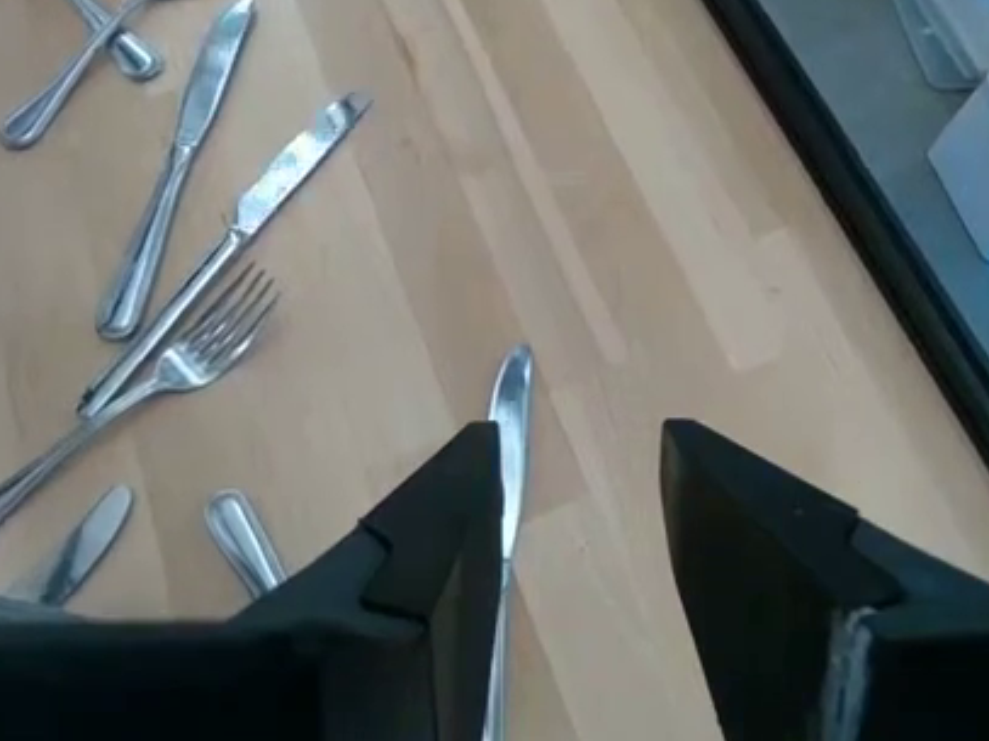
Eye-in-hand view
Operator: Which way is the fork located at (210, 346) from the gripper, left or right? Reply in plain English.
Robot: To grasp the fork located at (210, 346), the jaws have to slide left.
Operator: Which direction and how far sideways to align the fingertips with the knife located at (125, 300)? Reply in plain English.
Robot: The left/right displacement of the knife located at (125, 300) relative to the tool tip is 7.7 inches left.
